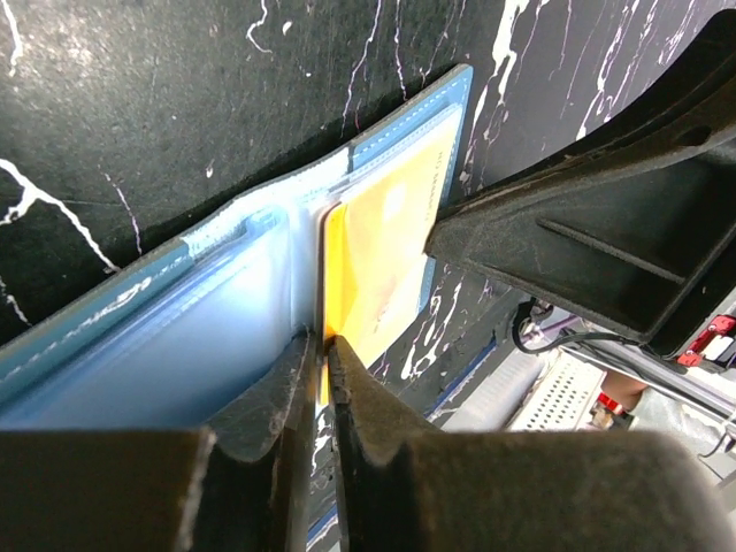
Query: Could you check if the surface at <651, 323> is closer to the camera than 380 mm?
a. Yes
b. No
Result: a
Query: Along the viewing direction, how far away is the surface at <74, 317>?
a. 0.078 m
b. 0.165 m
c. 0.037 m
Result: a
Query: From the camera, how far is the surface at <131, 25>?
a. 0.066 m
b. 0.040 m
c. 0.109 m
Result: a
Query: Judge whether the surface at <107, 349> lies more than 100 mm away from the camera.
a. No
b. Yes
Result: a
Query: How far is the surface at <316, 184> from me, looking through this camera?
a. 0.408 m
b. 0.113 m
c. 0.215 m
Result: b
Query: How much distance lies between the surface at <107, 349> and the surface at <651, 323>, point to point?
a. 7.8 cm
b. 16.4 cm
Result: b
